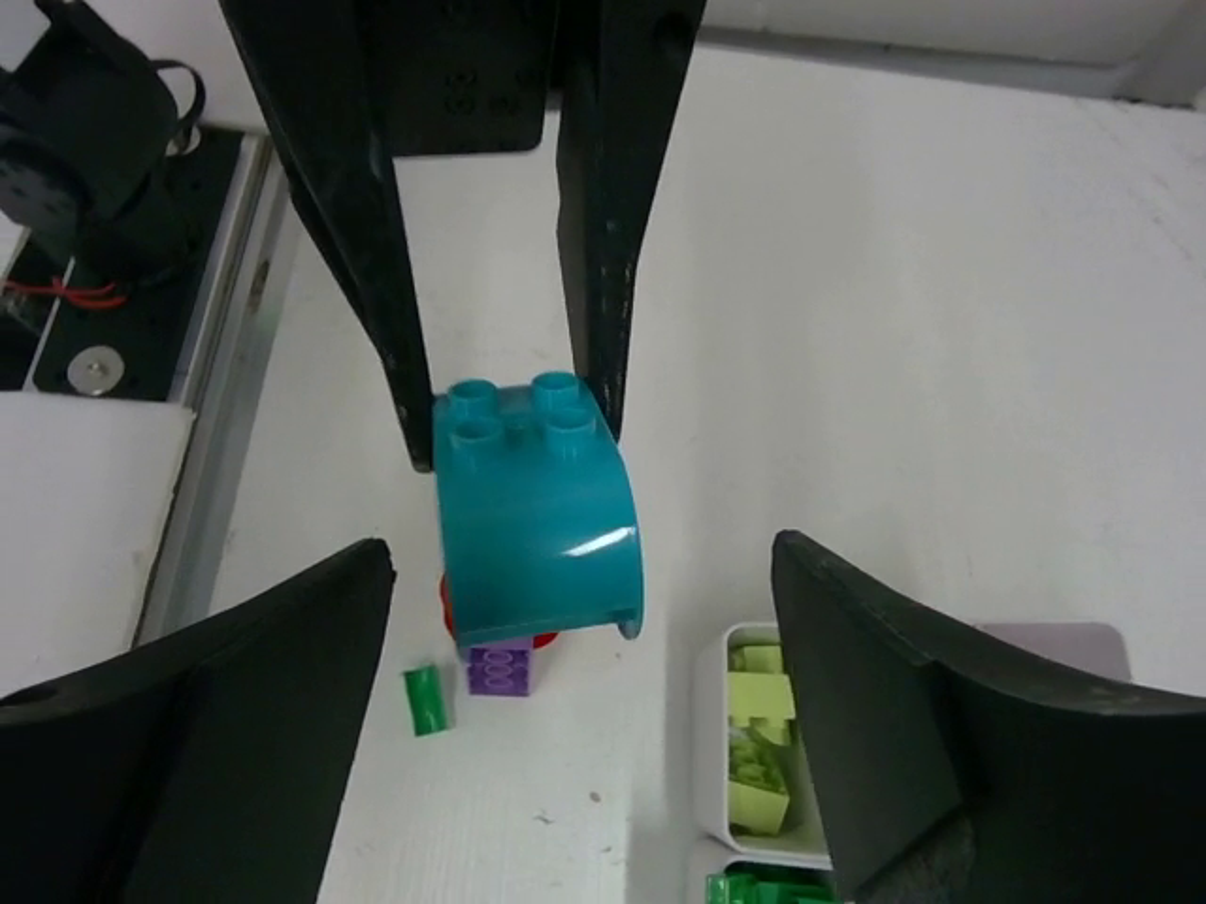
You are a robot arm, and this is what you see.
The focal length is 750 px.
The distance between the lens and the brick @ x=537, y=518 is 12 cm.
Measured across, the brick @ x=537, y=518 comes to 3 cm.
